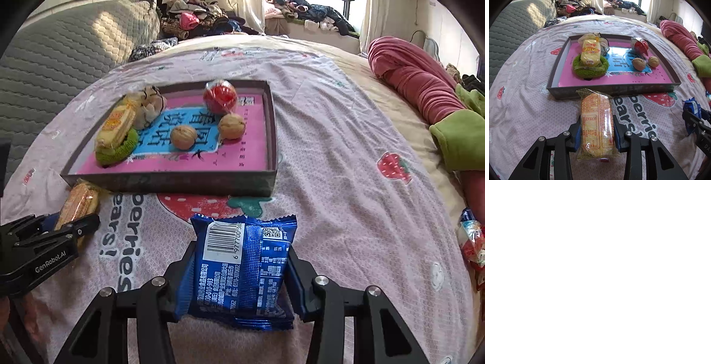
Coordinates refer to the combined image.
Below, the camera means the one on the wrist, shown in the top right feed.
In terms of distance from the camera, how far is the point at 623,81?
171 mm

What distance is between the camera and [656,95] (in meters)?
0.155

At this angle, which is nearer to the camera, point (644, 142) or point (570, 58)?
point (644, 142)

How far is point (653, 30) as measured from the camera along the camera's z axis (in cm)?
55.9

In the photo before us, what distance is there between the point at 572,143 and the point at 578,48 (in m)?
0.261

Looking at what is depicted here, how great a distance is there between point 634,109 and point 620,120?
3.4 centimetres

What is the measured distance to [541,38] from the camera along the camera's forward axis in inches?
12.82

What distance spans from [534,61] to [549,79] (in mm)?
172

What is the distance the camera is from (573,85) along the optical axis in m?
0.163

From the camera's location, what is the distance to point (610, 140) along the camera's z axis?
0.272 ft

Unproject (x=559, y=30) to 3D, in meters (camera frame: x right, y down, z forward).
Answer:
(-0.232, -0.389, 0.365)

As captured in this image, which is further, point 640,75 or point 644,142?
point 640,75

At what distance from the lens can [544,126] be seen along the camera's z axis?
116 mm

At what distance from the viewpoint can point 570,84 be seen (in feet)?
0.538

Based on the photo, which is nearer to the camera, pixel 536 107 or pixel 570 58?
pixel 536 107

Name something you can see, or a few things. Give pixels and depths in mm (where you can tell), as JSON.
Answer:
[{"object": "green ring", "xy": [590, 69]}, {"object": "clear-wrapped yellow snack cake", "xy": [596, 124]}, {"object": "strawberry bedsheet", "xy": [523, 111]}, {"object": "shallow dark tray", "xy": [613, 90], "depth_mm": 139}, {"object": "red wrapped ball", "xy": [640, 46], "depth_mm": 194}]

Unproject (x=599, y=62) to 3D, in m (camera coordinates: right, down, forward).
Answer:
(0.001, -0.063, 0.158)

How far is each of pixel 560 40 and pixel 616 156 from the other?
393 mm
